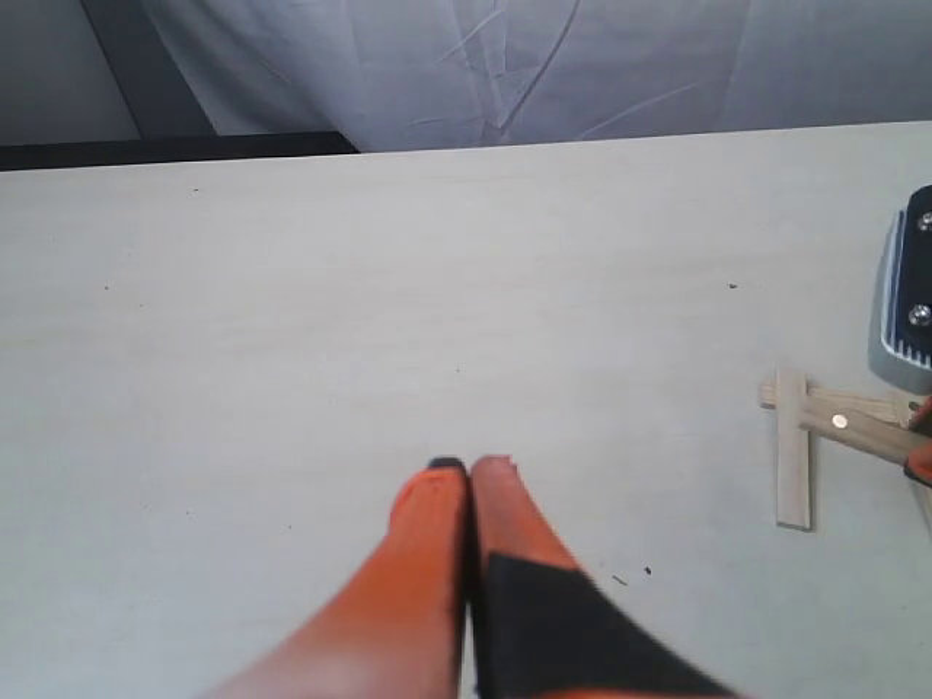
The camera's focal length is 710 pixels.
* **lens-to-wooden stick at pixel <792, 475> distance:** 45.1 cm
